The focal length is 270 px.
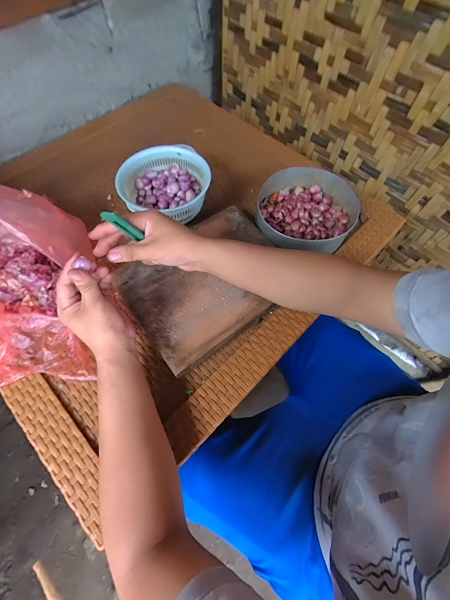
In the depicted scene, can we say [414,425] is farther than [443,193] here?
No

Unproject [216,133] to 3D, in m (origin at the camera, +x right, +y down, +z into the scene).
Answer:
(-0.024, -0.463, 0.745)

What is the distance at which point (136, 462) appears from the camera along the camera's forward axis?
1.055ft

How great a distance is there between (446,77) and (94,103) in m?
0.839

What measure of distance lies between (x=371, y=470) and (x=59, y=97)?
100.7 centimetres

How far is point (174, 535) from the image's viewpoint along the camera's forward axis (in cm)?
30.0

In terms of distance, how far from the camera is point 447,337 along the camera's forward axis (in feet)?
1.003

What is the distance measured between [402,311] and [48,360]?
53.7 cm

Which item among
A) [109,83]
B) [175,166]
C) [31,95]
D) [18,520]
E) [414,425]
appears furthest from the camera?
[18,520]

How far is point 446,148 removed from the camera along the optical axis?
1.888ft

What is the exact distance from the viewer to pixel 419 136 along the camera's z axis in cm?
59.6

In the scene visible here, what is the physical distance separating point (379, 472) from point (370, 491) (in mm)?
36

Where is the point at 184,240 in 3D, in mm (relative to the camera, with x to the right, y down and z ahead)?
(-56, -83, 376)

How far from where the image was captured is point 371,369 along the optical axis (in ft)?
1.823

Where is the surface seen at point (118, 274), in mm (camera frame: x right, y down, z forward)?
(-194, -46, 488)

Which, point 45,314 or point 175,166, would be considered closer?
point 45,314

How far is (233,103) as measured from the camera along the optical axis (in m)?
0.940

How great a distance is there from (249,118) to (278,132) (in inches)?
5.21

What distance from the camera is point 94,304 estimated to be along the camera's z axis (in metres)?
0.358

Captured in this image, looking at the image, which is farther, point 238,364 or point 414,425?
point 238,364

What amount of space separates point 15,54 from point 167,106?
1.164 feet

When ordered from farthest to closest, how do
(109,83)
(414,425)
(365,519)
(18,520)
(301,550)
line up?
(18,520), (109,83), (301,550), (414,425), (365,519)

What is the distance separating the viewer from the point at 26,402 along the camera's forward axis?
41.8 cm
